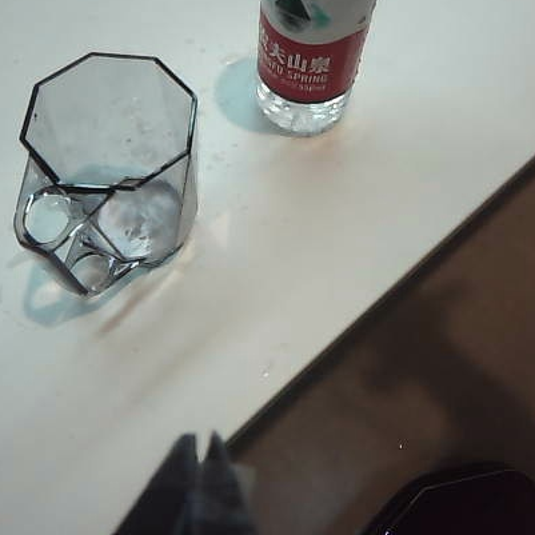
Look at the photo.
Does the mug measure less than 19 cm from side to side?
Yes.
Next: overall length of the mug. (Unit: cm) Reply in plain English.
Based on the photo, the length of the mug is estimated at 13.4 cm.
The bottle is how far from the camera? (Unit: cm) Reply in plain English.
The camera sees the bottle at a depth of 32.1 cm.
What depth would a depth sensor at the camera report for the mug? (Unit: cm) Reply in plain English.
By my estimate, the mug is 38.0 cm from the camera.
